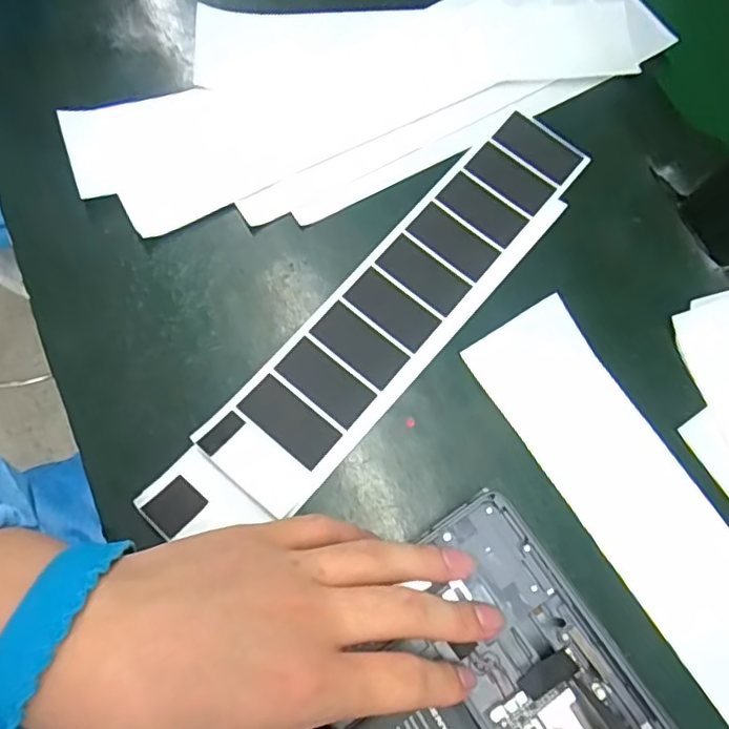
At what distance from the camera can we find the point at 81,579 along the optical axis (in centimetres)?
20.2

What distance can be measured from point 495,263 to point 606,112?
12.6cm

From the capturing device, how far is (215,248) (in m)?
0.334

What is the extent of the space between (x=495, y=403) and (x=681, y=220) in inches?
6.16

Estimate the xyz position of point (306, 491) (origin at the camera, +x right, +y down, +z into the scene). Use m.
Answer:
(-0.028, 0.061, 0.294)

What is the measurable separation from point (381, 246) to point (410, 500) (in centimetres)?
13.7

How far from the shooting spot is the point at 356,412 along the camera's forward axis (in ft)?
1.008

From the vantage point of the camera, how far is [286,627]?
0.204 m

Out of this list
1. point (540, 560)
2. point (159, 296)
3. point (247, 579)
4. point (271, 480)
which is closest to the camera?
point (247, 579)

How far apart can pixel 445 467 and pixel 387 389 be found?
0.049 meters

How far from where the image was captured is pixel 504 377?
0.314 meters

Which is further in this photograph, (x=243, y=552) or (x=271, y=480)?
(x=271, y=480)

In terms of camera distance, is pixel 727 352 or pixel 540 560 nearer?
pixel 540 560

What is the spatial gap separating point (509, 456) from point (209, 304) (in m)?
0.175

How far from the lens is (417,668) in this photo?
0.722ft

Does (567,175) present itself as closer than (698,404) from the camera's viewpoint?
No

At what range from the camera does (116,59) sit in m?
0.372

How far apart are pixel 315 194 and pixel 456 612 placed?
0.750ft

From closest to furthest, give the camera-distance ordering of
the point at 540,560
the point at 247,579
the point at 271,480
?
1. the point at 247,579
2. the point at 540,560
3. the point at 271,480

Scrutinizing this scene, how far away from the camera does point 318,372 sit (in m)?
0.315

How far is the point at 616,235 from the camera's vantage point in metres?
0.345

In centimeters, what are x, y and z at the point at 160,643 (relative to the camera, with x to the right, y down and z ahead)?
(-6.5, 8.9, 19.5)

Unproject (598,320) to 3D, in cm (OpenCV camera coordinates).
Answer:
(12.8, -2.4, 33.5)
